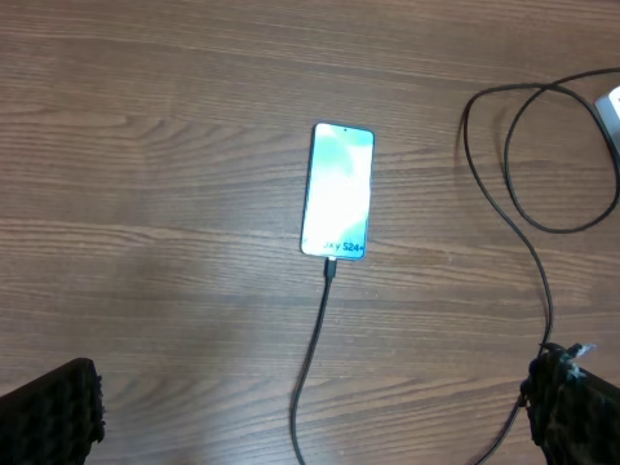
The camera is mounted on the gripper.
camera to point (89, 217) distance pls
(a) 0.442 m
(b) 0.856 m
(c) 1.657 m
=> a
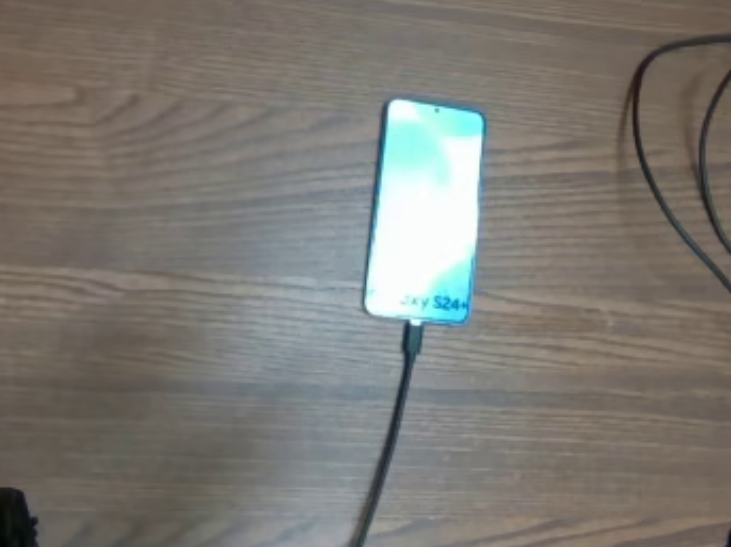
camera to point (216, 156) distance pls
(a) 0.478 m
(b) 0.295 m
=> a
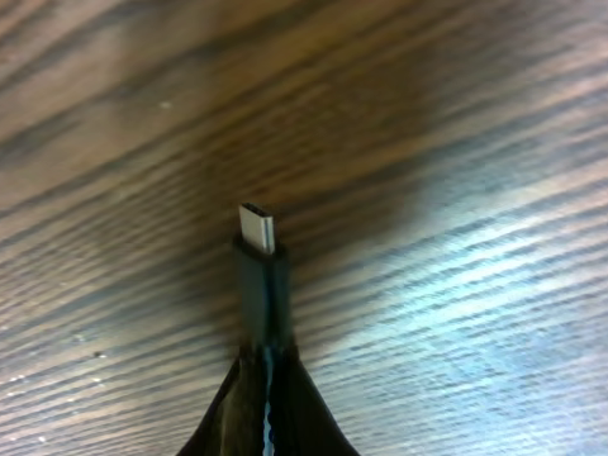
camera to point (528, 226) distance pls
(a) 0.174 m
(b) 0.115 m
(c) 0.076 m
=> c
